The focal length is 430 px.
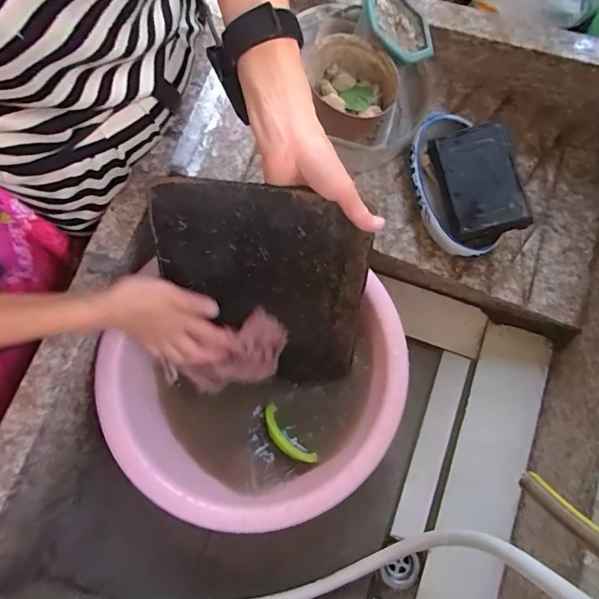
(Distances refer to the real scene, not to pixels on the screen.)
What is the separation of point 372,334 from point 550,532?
0.30 metres

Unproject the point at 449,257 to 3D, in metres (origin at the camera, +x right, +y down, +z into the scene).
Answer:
(0.194, -0.054, 0.548)

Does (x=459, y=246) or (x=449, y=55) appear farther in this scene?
(x=449, y=55)

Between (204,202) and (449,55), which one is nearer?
(204,202)

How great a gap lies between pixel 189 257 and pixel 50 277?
223 millimetres

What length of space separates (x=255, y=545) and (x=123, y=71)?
1.789 ft

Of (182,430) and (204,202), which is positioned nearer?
(204,202)

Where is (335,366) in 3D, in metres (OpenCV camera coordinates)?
(0.046, 0.084, 0.543)

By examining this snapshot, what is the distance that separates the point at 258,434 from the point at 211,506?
0.10 meters

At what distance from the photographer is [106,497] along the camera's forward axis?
1.817ft

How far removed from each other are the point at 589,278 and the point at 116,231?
1.916ft

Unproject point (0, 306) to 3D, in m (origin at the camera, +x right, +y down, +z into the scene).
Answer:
(-0.244, 0.006, 0.375)

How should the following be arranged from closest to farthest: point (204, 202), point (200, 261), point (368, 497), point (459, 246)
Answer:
point (204, 202) → point (200, 261) → point (459, 246) → point (368, 497)

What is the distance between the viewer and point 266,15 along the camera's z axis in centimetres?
33.0

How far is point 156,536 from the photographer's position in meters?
0.57

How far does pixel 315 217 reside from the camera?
419 millimetres

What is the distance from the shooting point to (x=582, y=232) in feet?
1.84

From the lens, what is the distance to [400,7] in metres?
0.50

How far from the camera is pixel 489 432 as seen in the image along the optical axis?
0.58m

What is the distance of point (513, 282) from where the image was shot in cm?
54.0

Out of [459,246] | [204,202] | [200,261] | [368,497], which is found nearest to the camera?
[204,202]

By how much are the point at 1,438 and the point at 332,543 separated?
1.290 ft

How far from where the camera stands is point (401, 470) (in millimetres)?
570
